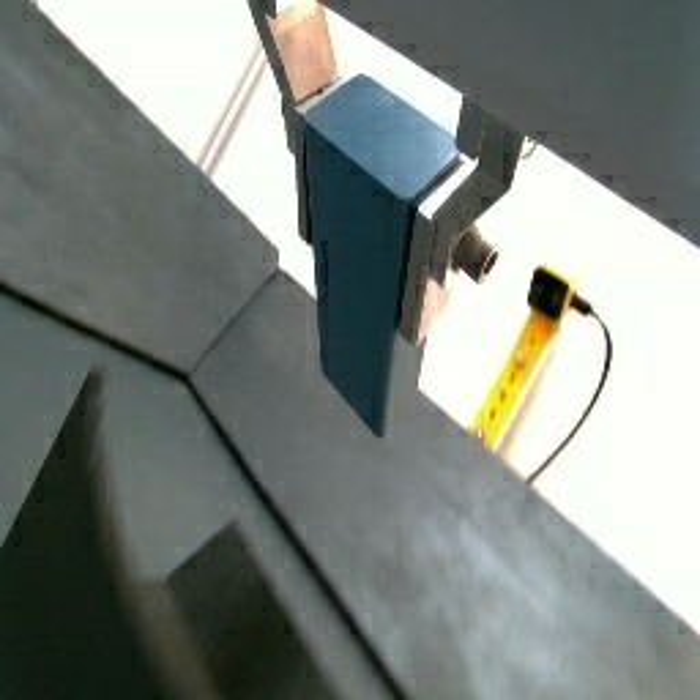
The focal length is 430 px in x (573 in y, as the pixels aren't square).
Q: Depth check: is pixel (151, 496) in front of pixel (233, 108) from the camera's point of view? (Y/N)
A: Y
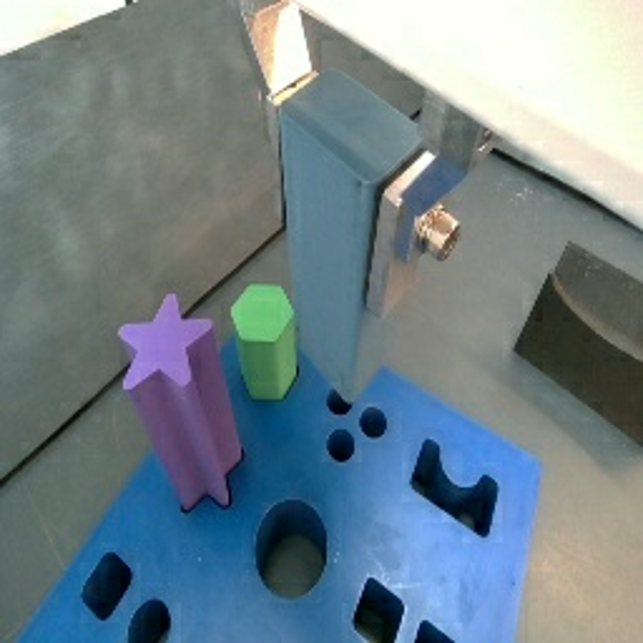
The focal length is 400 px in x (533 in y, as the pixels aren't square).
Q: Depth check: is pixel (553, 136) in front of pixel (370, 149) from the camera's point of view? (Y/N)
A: Y
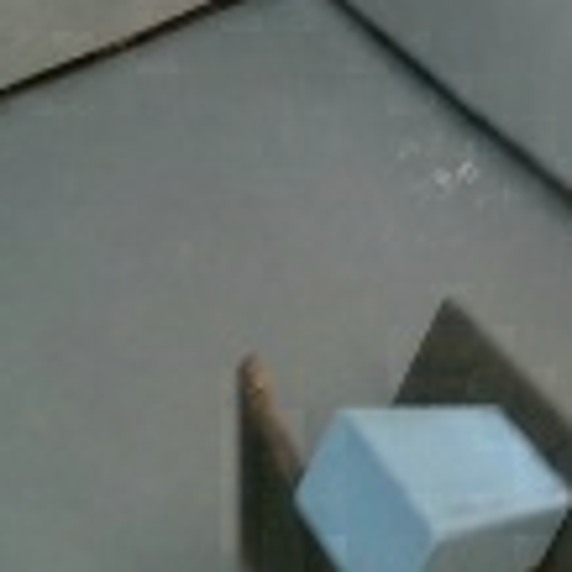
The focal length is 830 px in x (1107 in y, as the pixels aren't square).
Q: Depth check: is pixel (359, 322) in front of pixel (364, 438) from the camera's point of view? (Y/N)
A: N
